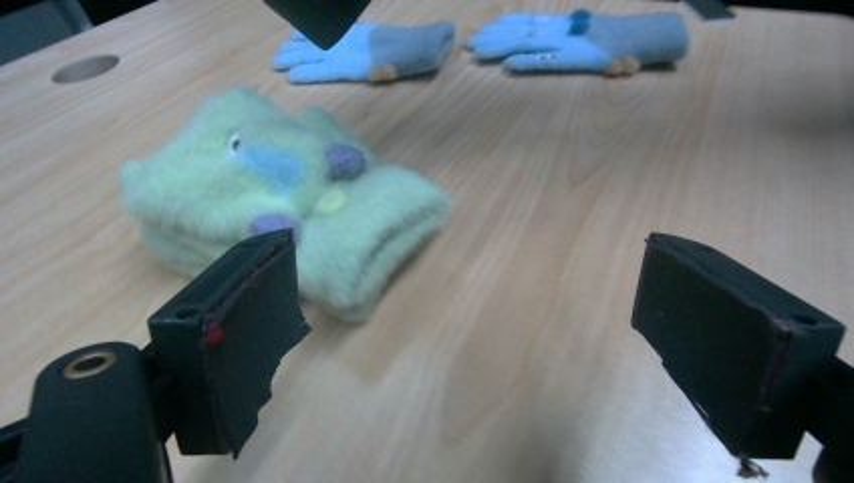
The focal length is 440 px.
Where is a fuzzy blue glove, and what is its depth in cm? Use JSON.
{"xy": [583, 41], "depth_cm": 28.0}
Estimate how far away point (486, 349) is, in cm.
15.0
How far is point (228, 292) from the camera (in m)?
0.073
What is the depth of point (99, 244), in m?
0.203
